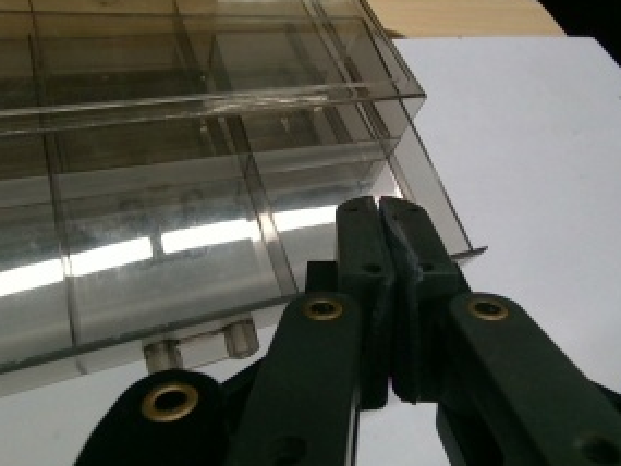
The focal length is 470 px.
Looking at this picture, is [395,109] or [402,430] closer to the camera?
[395,109]

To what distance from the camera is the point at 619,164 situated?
15.72 inches

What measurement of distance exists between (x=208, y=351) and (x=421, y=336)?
9.3 cm

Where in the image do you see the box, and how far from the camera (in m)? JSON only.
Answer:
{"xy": [101, 190], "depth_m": 0.185}

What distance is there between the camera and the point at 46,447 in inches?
7.97

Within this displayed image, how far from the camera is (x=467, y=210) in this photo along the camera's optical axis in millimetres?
326

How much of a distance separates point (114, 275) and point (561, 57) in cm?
45.8

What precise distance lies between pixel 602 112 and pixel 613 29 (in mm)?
794

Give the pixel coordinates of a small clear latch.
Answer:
(199, 349)

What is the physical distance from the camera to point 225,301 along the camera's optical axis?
0.826 feet

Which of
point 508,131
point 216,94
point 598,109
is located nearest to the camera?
point 216,94

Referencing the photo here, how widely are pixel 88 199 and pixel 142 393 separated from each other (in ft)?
0.481

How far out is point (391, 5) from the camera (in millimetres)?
456

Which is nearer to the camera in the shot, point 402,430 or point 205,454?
point 205,454

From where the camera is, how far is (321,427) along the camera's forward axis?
0.053m

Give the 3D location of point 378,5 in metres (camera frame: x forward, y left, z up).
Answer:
(0.450, -0.065, 0.219)

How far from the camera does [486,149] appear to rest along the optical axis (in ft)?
1.188

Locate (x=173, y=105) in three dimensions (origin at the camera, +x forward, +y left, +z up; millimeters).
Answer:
(173, 49, 46)

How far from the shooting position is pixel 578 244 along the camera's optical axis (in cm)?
33.8
